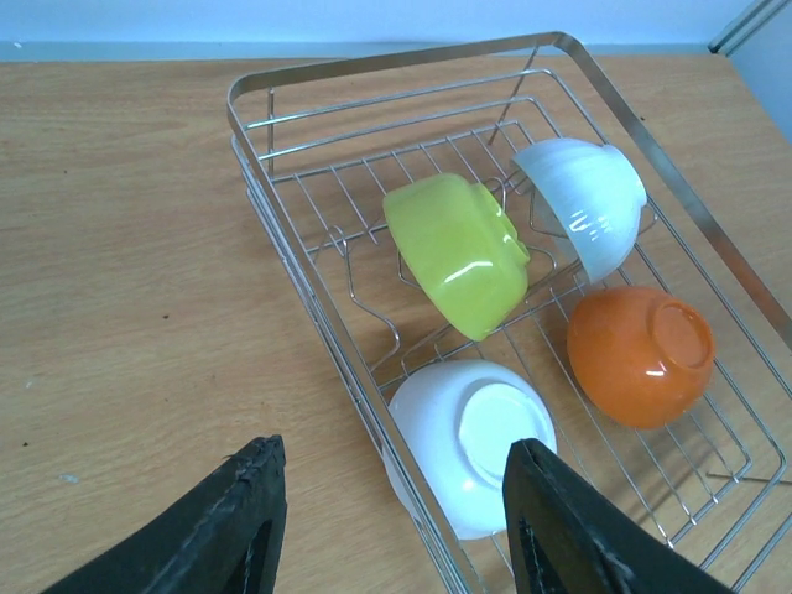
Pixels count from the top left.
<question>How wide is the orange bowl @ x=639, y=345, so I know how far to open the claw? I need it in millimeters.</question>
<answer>approx. 109 millimeters</answer>
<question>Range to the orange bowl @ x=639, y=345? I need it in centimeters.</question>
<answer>approx. 34.0 centimeters</answer>
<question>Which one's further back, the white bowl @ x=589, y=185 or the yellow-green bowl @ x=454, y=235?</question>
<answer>the white bowl</answer>
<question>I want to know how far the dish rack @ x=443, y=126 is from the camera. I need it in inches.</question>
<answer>approx. 18.6 inches</answer>
